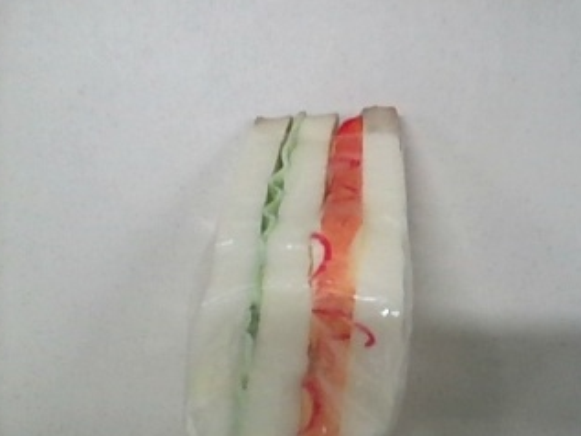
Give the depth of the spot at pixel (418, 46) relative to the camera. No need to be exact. 23 centimeters
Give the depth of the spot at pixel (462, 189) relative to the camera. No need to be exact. 23 centimeters
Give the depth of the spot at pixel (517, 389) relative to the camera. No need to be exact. 23 centimeters
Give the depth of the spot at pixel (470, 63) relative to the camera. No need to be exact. 23 centimeters
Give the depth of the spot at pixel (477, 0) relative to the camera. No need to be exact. 23 centimeters
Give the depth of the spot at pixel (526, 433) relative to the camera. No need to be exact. 23 centimeters
